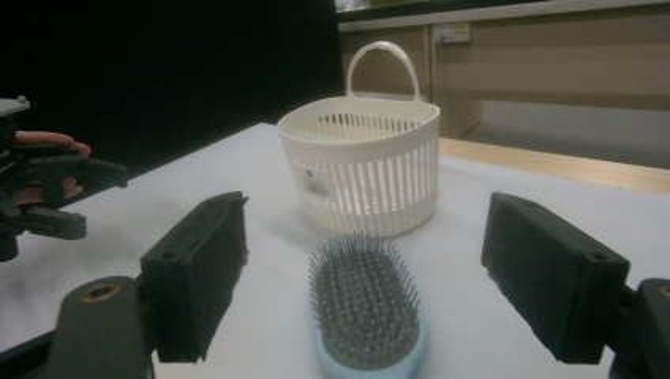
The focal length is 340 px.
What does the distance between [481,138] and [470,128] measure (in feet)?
0.503

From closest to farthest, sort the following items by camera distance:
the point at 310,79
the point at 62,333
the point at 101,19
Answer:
the point at 62,333 < the point at 101,19 < the point at 310,79

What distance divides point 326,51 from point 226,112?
15.38 inches

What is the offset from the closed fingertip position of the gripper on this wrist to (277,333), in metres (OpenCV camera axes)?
(-0.050, 0.098, 0.136)

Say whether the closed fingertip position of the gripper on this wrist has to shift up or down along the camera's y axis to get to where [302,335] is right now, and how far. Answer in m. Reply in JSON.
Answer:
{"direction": "down", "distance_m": 0.097}

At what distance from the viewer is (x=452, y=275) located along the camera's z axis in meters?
0.268

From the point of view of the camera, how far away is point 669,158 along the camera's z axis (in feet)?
5.163

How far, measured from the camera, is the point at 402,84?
73.13 inches

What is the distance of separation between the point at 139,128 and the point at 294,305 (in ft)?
1.753

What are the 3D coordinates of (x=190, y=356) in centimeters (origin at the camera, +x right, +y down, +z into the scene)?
(-2.8, 3.3, 6.7)

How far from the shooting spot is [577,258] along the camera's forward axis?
6.6 cm

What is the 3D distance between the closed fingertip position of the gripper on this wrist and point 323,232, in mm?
240

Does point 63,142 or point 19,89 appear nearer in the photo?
point 63,142

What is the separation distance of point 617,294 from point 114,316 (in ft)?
0.296

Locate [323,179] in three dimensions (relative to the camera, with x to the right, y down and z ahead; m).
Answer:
(-0.010, -0.009, 0.298)

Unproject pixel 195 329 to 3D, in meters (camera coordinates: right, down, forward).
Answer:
(-0.027, 0.028, 0.067)

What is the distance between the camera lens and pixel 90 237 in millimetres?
421

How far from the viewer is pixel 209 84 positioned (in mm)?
714

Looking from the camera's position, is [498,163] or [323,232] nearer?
[323,232]

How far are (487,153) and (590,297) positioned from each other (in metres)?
0.452

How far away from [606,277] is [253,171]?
48.5 centimetres

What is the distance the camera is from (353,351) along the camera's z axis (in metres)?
0.200

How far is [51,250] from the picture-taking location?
1.338ft

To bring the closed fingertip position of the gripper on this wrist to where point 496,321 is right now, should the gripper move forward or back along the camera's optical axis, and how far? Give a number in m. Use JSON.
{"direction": "forward", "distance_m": 0.114}

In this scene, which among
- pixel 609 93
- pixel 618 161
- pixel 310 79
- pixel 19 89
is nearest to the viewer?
pixel 19 89

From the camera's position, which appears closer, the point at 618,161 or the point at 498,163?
the point at 498,163

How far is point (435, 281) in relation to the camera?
0.265m
